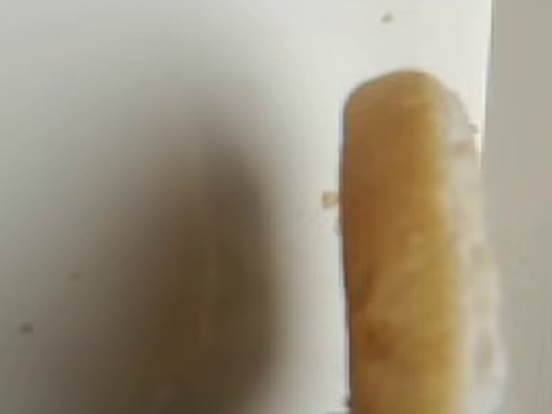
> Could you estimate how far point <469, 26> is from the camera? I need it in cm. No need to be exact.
roughly 22 cm
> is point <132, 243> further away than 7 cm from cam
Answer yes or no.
yes
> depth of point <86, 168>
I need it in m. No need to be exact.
roughly 0.15 m
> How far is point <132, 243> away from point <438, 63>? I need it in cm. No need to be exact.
roughly 8 cm
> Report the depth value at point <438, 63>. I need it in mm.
roughly 213 mm
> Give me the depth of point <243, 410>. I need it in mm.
roughly 191 mm
